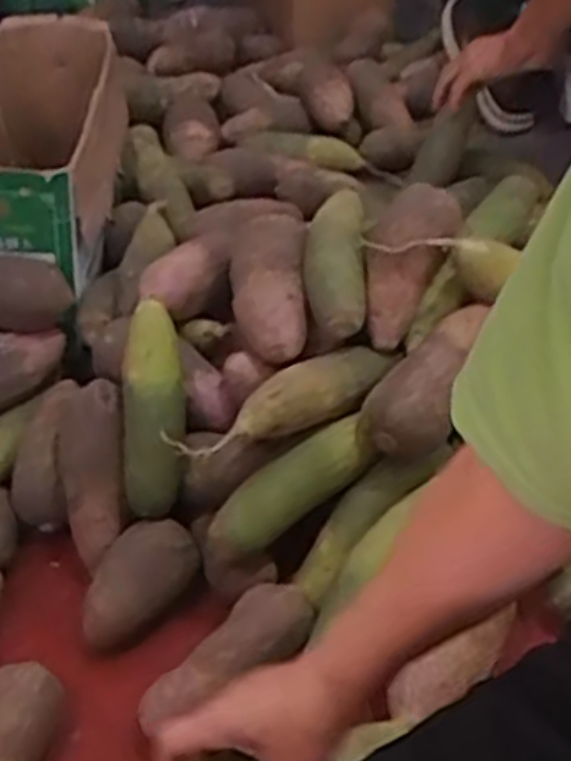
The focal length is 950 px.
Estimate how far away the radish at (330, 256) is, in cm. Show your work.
Edges: (332, 195), (337, 342)
Physical span ≈ 13.6 cm
Span in the image = sqrt((337 - 332)^2 + (342 - 195)^2) = 147 px
Depth = focal length * physical span / span in the image = 950 * 13.6 / 147 = 87.9 cm
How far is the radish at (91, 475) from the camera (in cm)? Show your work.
Edges: (87, 384), (92, 572)
Physical span ≈ 17.0 cm
Span in the image = sqrt((92 - 87)^2 + (572 - 384)^2) = 188 px
Depth = focal length * physical span / span in the image = 950 * 17.0 / 188 = 85.9 cm
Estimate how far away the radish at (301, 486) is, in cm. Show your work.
Edges: (210, 549), (367, 430)
Physical span ≈ 16.8 cm
Span in the image = sqrt((367 - 210)^2 + (549 - 430)^2) = 197 px
Depth = focal length * physical span / span in the image = 950 * 16.8 / 197 = 81.0 cm
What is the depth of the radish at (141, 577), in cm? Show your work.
Edges: (83, 637), (189, 532)
Physical span ≈ 13.0 cm
Span in the image = sqrt((189 - 83)^2 + (637 - 532)^2) = 149 px
Depth = focal length * physical span / span in the image = 950 * 13.0 / 149 = 82.9 cm
